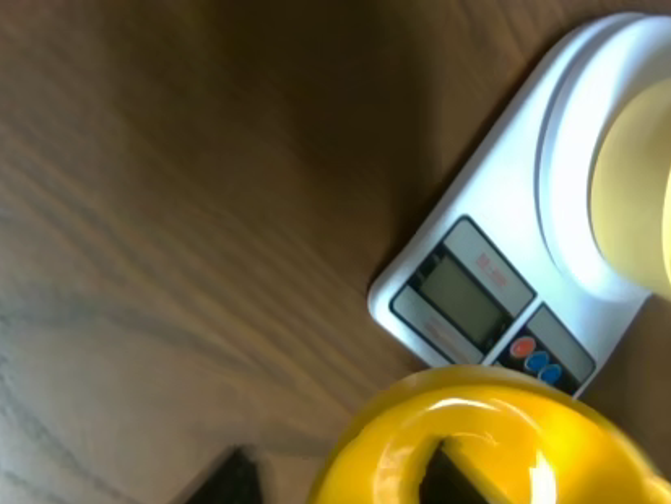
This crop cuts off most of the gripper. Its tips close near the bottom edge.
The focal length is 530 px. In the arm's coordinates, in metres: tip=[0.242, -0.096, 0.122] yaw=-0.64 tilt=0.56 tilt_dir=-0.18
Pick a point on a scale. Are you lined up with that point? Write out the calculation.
Scale: pixel (502, 293)
Spot straight below the gripper: (175, 314)
Offset right in the image: about 0.151 m
Offset up in the image: about -0.001 m
Image right, in the arm's axes = (cos(yaw), sin(yaw)) = (cos(-0.64), sin(-0.64)) = (0.802, -0.597)
Image up, in the arm's axes = (-sin(yaw), cos(yaw)) = (0.597, 0.802)
Move = offset right * image right + offset up * image up = 0.151 * (0.802, -0.597) + (-0.001) * (0.597, 0.802) = (0.121, -0.091) m
New position = tip + move = (0.242, -0.096) + (0.121, -0.091) = (0.363, -0.187) m
Length of the move = sqrt(0.121^2 + (-0.091)^2) = 0.151 m
Lined up (within 0.02 m)? 0.151 >= 0.02, so no
